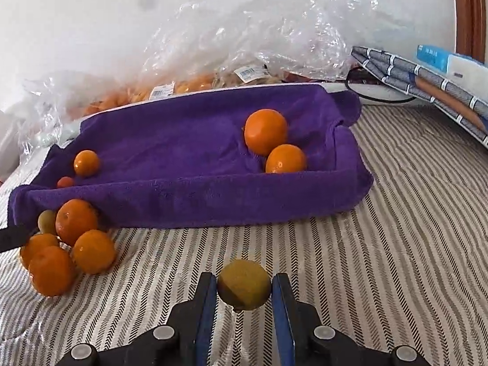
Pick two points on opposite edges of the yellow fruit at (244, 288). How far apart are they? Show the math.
Real size ≈ 2.3 cm
Opposite edges: (244, 259), (244, 310)
Size in pixels = 310 - 259 = 51 px
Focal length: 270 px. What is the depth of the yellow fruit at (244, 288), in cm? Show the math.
Depth = focal length * real size / size in pixels = 270 * 2.3 / 51 = 12.2 cm
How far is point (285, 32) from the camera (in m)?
0.37
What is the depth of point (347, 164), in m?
0.18
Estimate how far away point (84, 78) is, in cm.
40.4
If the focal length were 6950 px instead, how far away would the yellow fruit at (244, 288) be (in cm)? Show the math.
Depth = focal length * real size / size in pixels = 6950 * 2.3 / 51 = 313.4 cm
